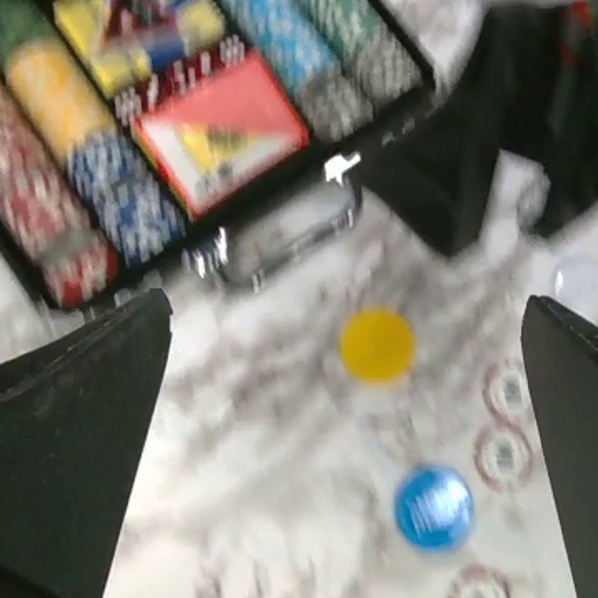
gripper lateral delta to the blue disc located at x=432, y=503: right 4.4 cm
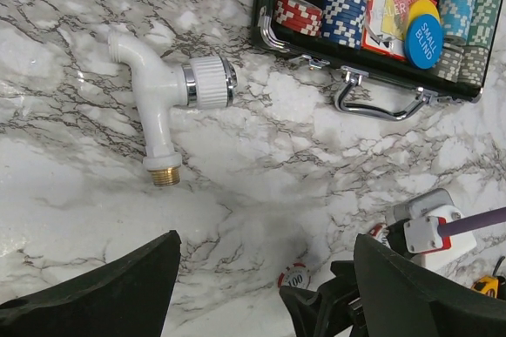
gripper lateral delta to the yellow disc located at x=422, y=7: right 14.5 cm
